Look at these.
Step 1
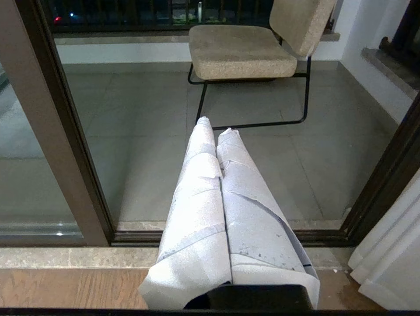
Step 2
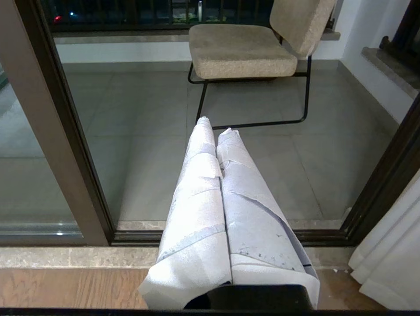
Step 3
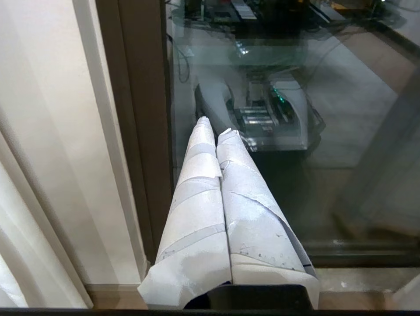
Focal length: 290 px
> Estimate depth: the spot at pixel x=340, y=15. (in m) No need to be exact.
0.5 m.
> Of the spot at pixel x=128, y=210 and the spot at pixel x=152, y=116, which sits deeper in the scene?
The spot at pixel x=128, y=210 lies farther out.
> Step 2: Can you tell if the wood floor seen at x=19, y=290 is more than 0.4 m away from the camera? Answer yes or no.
Yes
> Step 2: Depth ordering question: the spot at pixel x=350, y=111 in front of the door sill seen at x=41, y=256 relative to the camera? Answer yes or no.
No
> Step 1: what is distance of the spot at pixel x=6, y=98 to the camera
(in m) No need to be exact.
The spot at pixel x=6, y=98 sits about 1.8 m away.
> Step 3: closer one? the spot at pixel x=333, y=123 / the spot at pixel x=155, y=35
Looks like the spot at pixel x=155, y=35.
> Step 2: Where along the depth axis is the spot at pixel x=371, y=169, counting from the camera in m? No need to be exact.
The depth is 1.4 m.
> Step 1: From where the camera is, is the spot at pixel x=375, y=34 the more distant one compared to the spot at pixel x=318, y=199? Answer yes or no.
Yes
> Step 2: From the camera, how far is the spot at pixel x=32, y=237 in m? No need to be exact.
The depth is 1.0 m.
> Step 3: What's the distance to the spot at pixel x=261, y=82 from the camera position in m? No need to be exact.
Close to 0.6 m.
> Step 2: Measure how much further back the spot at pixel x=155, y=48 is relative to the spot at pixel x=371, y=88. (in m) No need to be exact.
0.3 m, approximately.
